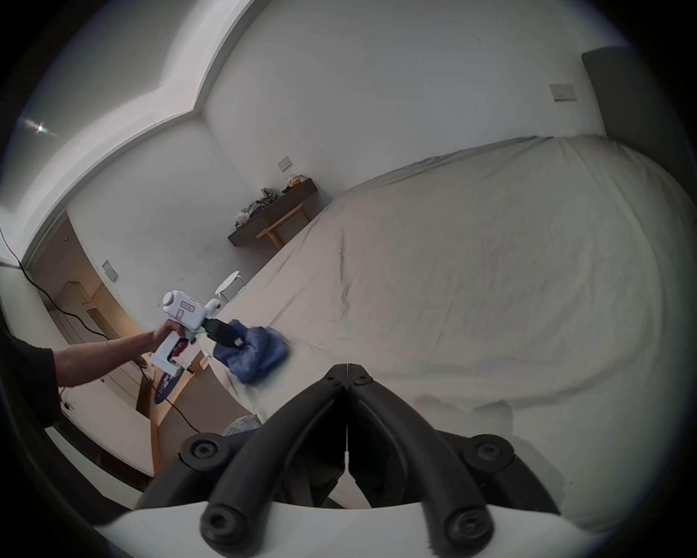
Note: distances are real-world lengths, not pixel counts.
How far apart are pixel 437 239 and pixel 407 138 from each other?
1052 millimetres

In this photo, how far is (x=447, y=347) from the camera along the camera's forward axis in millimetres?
249

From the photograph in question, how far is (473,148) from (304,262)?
112.5cm

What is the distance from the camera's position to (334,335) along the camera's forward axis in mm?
380

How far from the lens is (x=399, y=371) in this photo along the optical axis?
0.26m

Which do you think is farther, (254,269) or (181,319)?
(254,269)

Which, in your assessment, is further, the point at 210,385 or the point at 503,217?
the point at 210,385

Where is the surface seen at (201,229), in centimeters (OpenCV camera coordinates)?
(-155.8, -53.3, 178.0)

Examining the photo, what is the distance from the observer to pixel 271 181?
1926 millimetres

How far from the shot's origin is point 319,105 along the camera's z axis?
1.14 metres

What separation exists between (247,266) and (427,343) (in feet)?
7.50

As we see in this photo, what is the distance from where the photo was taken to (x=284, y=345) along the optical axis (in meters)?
0.40

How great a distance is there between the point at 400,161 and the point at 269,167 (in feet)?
4.37

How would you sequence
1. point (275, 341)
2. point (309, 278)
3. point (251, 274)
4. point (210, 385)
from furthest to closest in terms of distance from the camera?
point (251, 274)
point (210, 385)
point (309, 278)
point (275, 341)

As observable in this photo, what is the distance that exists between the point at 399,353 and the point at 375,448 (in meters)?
0.23

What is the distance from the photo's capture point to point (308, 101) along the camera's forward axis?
1.15 metres

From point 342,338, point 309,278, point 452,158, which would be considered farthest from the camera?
point 452,158

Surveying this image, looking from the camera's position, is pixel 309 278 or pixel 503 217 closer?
pixel 503 217

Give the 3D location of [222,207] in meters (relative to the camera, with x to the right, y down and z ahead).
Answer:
(-1.411, -0.800, 1.945)

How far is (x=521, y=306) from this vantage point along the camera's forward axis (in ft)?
0.72

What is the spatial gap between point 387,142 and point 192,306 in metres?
1.40

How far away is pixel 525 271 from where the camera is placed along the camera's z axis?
251mm

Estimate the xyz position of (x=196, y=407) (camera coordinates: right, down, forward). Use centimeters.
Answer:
(-134.2, 112.6, 126.3)
